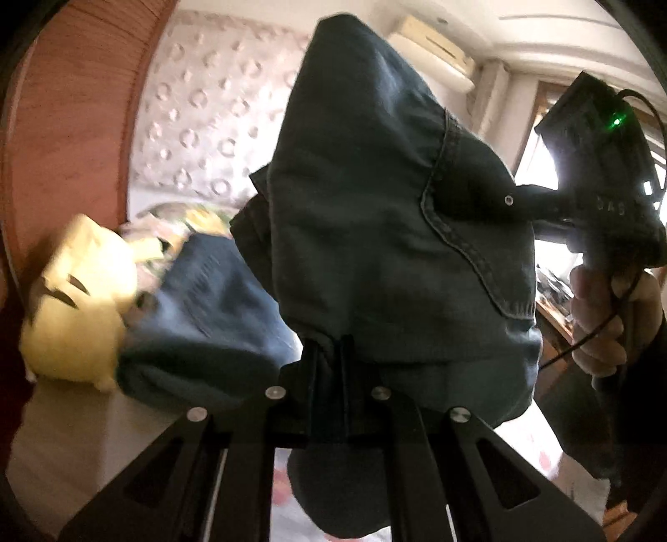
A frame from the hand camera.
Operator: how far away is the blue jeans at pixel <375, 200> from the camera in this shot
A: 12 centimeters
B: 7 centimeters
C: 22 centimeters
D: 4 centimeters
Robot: A
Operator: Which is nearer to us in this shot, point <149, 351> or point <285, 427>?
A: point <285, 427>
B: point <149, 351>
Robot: A
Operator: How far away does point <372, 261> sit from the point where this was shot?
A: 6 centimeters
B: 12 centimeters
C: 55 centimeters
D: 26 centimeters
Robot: B
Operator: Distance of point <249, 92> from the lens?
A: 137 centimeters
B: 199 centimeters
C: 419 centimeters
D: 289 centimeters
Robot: A
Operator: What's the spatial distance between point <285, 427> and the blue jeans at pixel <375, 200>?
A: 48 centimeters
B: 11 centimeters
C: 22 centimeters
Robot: B
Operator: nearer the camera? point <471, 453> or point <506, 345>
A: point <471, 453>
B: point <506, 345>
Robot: A
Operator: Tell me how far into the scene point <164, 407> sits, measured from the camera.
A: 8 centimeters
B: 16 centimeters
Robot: B
